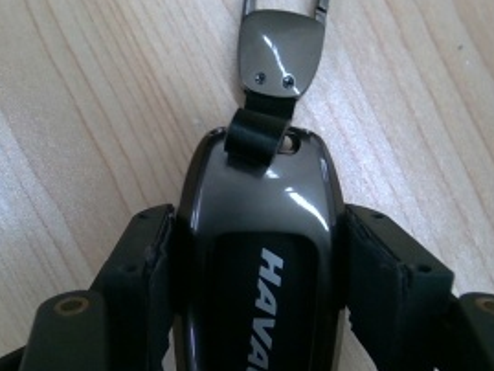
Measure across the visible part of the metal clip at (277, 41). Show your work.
Actual size ≈ 2.0 cm
Endpoints: (239, 37), (319, 47)
Apparent size = √((319 − 239)² + (47 − 37)²) = 81 px
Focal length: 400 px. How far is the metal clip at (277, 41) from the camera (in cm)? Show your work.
Distance from the camera = focal length × actual size ÷ apparent size = 400 × 2.0 ÷ 81 = 9.9 cm
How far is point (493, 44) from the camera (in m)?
0.10
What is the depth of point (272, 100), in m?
0.09
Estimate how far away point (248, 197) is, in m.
0.08
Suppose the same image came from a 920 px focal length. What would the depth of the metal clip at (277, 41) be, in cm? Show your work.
Distance from the camera = focal length × actual size ÷ apparent size = 920 × 2.0 ÷ 81 = 22.7 cm
